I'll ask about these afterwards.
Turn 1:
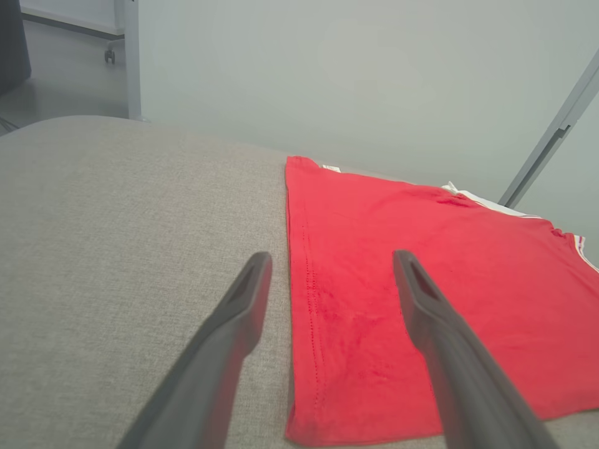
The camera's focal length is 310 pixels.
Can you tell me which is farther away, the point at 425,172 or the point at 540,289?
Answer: the point at 425,172
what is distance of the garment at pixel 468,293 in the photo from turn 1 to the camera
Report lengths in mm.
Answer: ~261 mm
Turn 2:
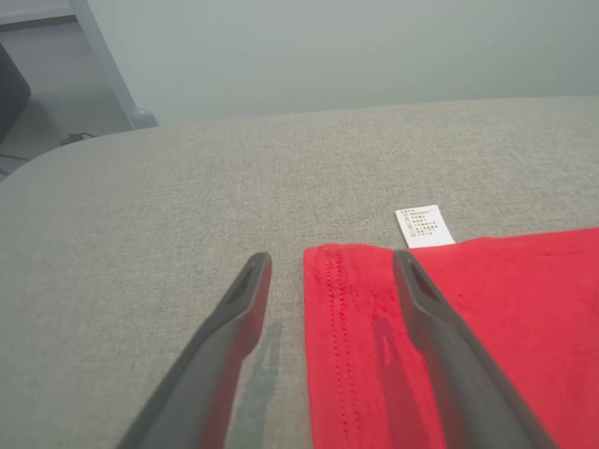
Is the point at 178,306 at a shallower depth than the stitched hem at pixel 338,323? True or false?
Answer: false
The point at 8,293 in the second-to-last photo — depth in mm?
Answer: ~194 mm
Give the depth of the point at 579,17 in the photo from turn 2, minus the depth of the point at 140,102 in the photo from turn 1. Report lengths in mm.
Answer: -261 mm
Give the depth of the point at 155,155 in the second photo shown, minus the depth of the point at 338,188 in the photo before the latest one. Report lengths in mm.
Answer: -109 mm
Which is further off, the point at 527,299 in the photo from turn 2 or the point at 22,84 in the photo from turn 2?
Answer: the point at 22,84 in the photo from turn 2
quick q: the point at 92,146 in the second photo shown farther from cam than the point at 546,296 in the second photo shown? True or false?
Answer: true
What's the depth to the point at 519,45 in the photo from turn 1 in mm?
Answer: ~569 mm
